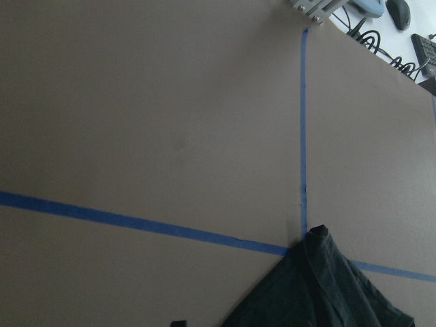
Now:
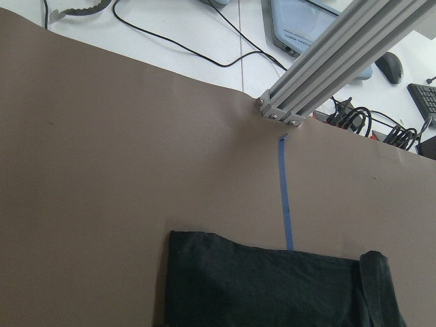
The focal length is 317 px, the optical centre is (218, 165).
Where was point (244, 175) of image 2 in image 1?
[272, 49]
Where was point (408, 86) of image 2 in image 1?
[412, 35]
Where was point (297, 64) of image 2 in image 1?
out of view
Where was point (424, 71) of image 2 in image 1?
[428, 26]
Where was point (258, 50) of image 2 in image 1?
out of view
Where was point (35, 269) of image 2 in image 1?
[109, 65]
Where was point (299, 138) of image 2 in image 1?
[320, 35]
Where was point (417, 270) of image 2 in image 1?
[399, 166]
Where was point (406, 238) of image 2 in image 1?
[394, 140]
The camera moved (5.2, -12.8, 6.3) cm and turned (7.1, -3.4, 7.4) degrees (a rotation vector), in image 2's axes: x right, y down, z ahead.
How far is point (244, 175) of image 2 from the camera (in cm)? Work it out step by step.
In image 1: (272, 49)
Lens distortion: small
Without the rotation = (272, 49) rotated by (-7.1, 3.4, -7.4) degrees = (277, 84)
Shift in y = 84 - 175 = -91 px
Pixels from centre = 84 - 165 = -81 px
Depth = (focal length * move down - pixels from centre * move ahead) / shift = (317 * (-12.8) - (-81) * 6.3) / (-91) = (-4057.6 - (-510.3)) / (-91) = -3547.3 / (-91) = 39.0 cm
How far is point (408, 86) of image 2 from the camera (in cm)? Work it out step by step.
In image 1: (412, 35)
Lens distortion: small
Without the rotation = (412, 35) rotated by (-7.1, 3.4, -7.4) degrees = (413, 51)
Shift in y = 51 - 86 = -35 px
Pixels from centre = 51 - 165 = -114 px
Depth = (focal length * move down - pixels from centre * move ahead) / shift = (317 * (-12.8) - (-114) * 6.3) / (-35) = (-4057.6 - (-718.2)) / (-35) = -3339.4 / (-35) = 95.4 cm
